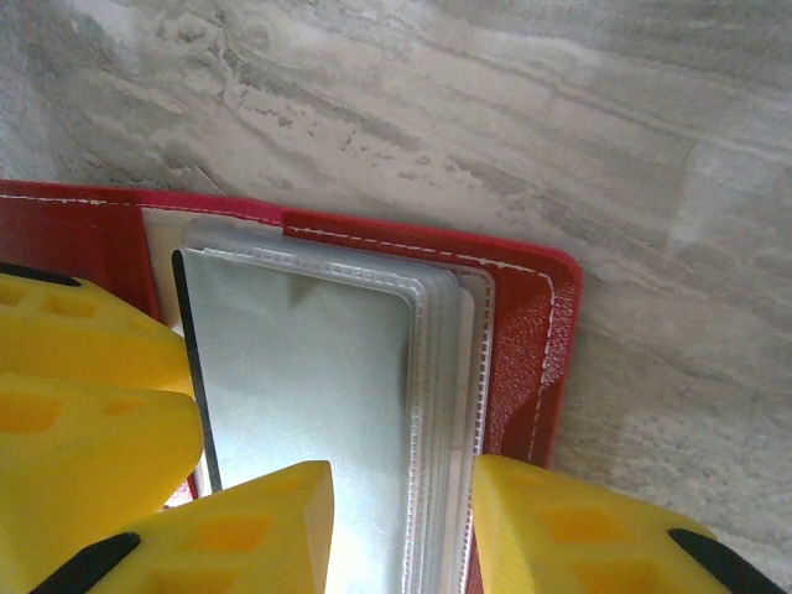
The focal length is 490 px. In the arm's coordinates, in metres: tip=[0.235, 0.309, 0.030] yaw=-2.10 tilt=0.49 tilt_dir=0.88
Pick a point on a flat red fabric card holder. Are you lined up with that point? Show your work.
Flat red fabric card holder: at (535, 324)
Going straight down, the gripper lands at: (405, 477)
Gap right in the image ~ 0.021 m
Gap up in the image ~ 0.034 m
Image right, in the arm's axes = (cos(yaw), sin(yaw)) = (cos(-2.10), sin(-2.10)) = (-0.505, -0.863)
Image up, in the arm's axes = (-sin(yaw), cos(yaw)) = (0.863, -0.505)
Move = gap right * image right + gap up * image up = 0.021 * (-0.505, -0.863) + 0.034 * (0.863, -0.505) = (0.019, -0.035) m
Target = tip + move = (0.235, 0.309) + (0.019, -0.035) = (0.254, 0.274) m
Distance to move = sqrt(0.019**2 + (-0.035)**2) = 0.040 m
Lined up (within 0.02 m)? 0.040 >= 0.02, so no
